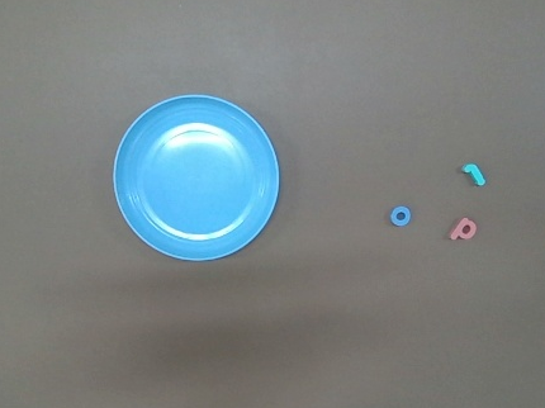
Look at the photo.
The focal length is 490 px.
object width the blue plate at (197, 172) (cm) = 19.6
